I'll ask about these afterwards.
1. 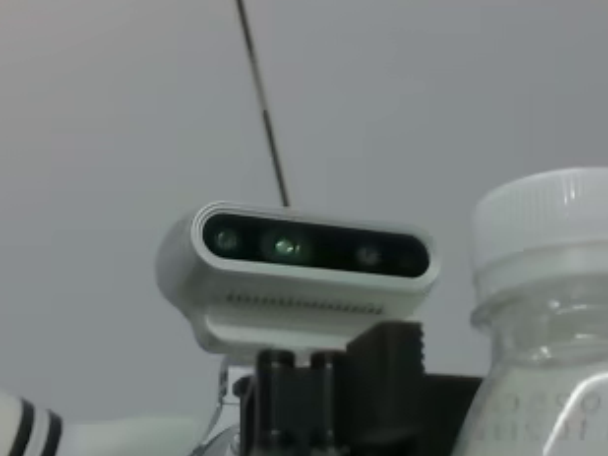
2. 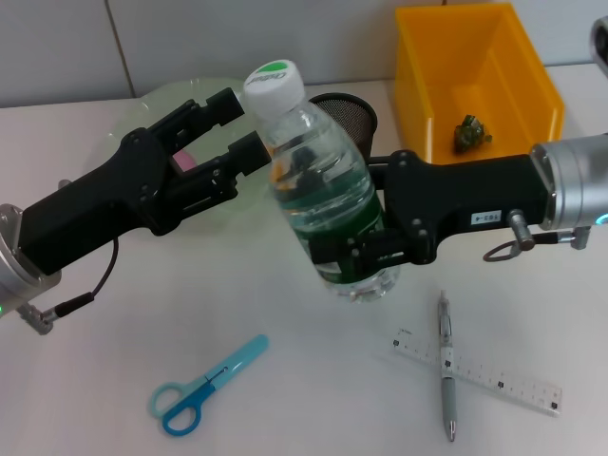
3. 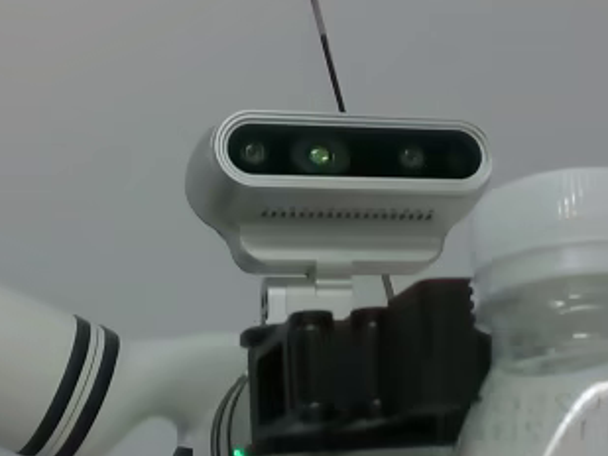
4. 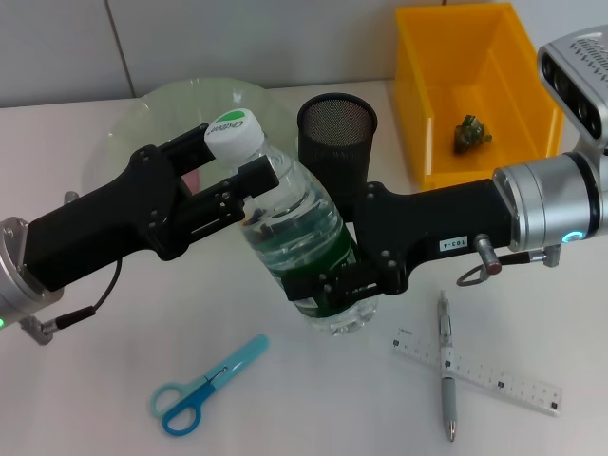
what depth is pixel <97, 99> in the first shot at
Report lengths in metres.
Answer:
0.744
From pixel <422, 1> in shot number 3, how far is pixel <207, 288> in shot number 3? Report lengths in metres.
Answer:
0.218
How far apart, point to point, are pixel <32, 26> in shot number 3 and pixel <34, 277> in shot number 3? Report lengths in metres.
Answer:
0.150
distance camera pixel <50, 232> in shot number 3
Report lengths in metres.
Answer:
0.730
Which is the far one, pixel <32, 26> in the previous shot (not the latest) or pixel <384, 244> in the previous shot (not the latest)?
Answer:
pixel <32, 26> in the previous shot (not the latest)
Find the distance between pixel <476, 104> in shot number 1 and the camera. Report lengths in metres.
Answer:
0.773
